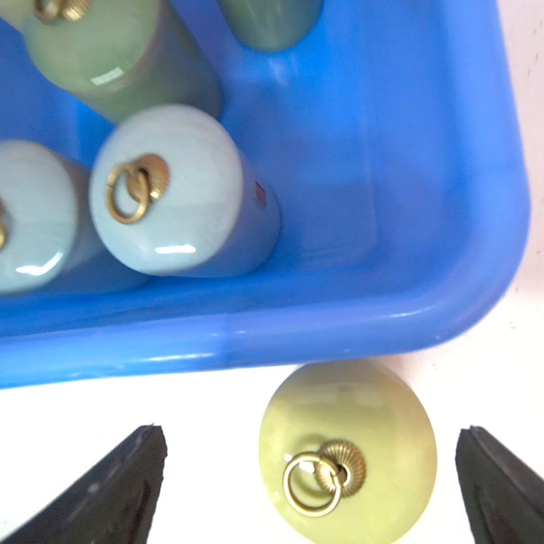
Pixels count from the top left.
Going 3.7 centimeters along the direction the fingers point: short of the lid at (12,197) still?
=> Yes.
how much do we shift the wrist sideways to center the fingers on the lid at (12,197)
Reply in plain English.
=> Just about 15.5 centimeters to the left.
To aim at the blue basket at (371,119), where should the TCP go, across and up or down? Reply in plain English.
=> Jog 3.8 centimeters to the right and 8.1 centimeters up.
How far is the blue basket at (371,119) in front of your fingers, counting only the direction they point? Reply in plain English.
=> Roughly 18.3 centimeters.
